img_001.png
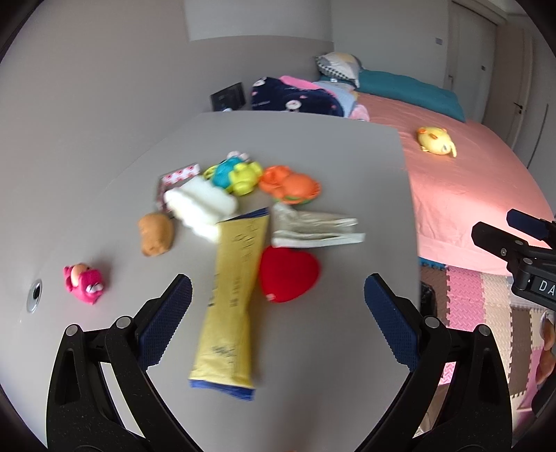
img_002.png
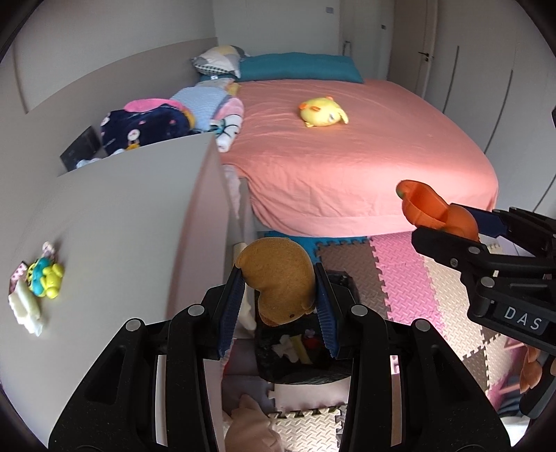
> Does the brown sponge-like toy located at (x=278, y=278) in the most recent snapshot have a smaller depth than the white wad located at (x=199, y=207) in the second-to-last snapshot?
yes
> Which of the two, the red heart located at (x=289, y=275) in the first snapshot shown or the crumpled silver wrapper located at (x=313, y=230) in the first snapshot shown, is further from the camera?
the crumpled silver wrapper
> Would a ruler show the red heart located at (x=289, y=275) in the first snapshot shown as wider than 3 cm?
yes
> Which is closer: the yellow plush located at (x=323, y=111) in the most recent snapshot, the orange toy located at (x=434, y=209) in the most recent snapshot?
the orange toy
